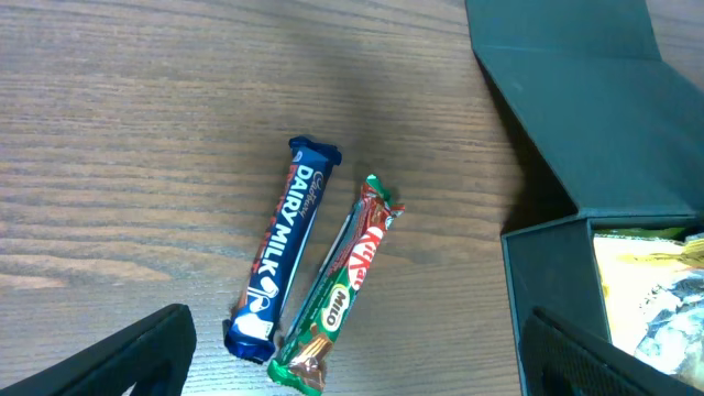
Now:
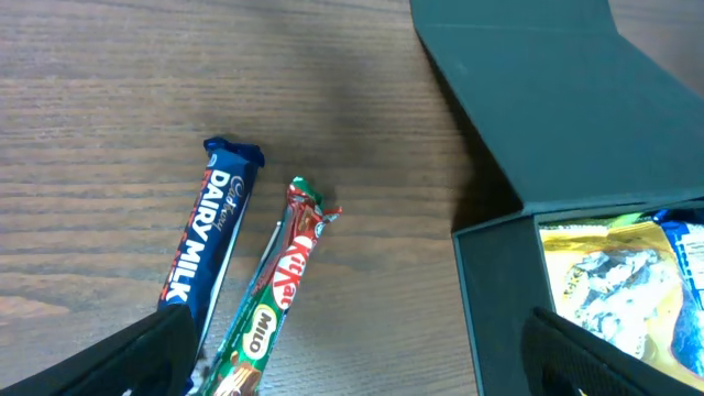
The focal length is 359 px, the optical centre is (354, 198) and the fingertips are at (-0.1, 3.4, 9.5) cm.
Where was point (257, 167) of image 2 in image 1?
[333, 165]
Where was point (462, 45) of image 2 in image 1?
[517, 66]
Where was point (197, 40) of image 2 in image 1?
[283, 51]
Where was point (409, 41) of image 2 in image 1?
[467, 60]
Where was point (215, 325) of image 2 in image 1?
[290, 301]
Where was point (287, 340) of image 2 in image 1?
[351, 320]
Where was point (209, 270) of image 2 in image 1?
[293, 251]
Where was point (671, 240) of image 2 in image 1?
out of view
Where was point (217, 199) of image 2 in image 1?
[302, 190]
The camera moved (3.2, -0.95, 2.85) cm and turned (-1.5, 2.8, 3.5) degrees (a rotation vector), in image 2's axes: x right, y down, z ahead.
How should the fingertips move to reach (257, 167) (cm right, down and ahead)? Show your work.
In image 1: (333, 165)
Lens distortion: small
Without the rotation = (333, 165) rotated by (1.5, -2.8, -3.5) degrees = (313, 157)
Disparity in x = 313 - 257 = 56 px
Pixels from centre = 313 - 354 = -41 px
Depth = (focal length * move right - pixels from centre * move ahead) / disparity = (359 * 3.2 - (-41) * 2.85) / 56 = (1148.8 - (-116.85)) / 56 = 1265.65 / 56 = 22.6 cm
Right of the camera = (x - centre x) * depth / focal length = (257 - 354) * 22.6 / 359 = -6.1 cm
Down from the camera = (y - centre y) * depth / focal length = (167 - 198) * 22.6 / 359 = -2.0 cm
From the fingertips = (right, down, depth) - fingertips = (-6.1, -2.0, 22.6) - (-0.1, 3.4, 9.5) = (-6.0, -5.4, 13.1) cm
If I closed now, would that point be between the fingertips? no
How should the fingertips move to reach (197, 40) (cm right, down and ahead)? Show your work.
In image 1: (283, 51)
Lens distortion: small
Without the rotation = (283, 51) rotated by (1.5, -2.8, -3.5) degrees = (254, 43)
Disparity in x = 254 - 197 = 57 px
Pixels from centre = 254 - 354 = -100 px
Depth = (focal length * move right - pixels from centre * move ahead) / disparity = (359 * 3.2 - (-100) * 2.85) / 57 = (1148.8 - (-285)) / 57 = 1433.8 / 57 = 25.2 cm
Right of the camera ~ -11.2 cm
Down from the camera ~ -11.3 cm
From the fingertips = (right, down, depth) - fingertips = (-11.2, -11.3, 25.2) - (-0.1, 3.4, 9.5) = (-11.1, -14.7, 15.7) cm
If I closed now, would that point be between the fingertips? no
